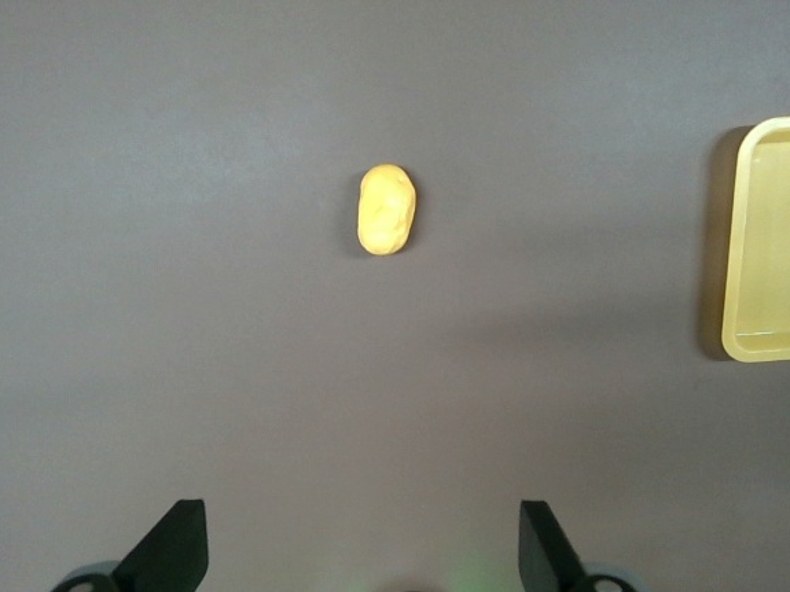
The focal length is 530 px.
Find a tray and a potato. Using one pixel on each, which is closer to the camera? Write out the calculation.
Tray: pixel (782, 241), depth ≈ 58.4 cm
Potato: pixel (386, 212), depth ≈ 52.1 cm
Compare the depths: 52.1 < 58.4
Closer to the camera: potato
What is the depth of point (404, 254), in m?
0.590
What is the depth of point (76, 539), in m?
0.683
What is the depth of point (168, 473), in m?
0.658
